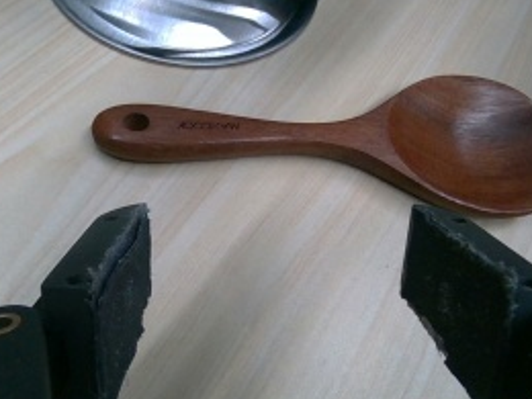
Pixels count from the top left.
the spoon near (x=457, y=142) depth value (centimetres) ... 21
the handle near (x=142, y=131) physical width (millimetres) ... 19
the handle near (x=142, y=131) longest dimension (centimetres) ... 10
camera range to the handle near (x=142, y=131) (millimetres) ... 175
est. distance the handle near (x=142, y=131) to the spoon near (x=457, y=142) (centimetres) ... 14
